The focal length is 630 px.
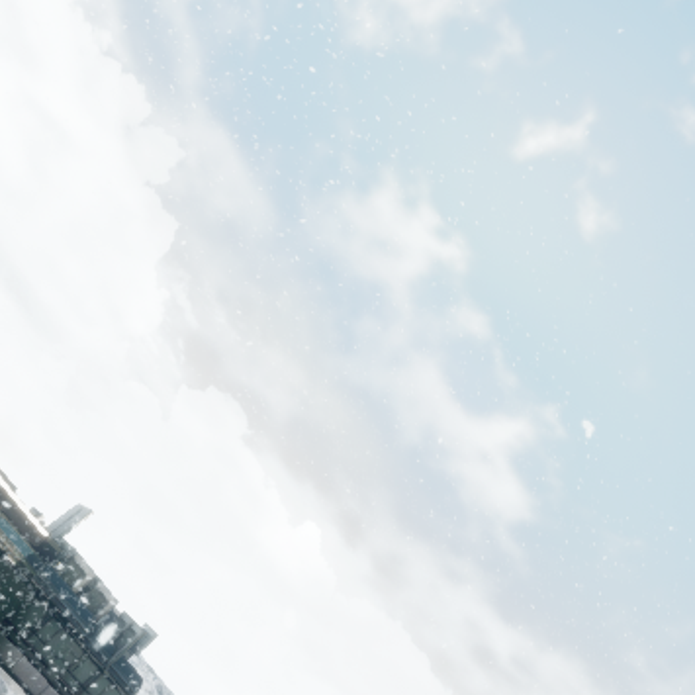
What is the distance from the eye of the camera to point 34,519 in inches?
1196

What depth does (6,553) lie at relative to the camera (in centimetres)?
2722

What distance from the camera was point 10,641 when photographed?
26.7 m

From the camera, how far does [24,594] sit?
89.0 feet

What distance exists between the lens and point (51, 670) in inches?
1079
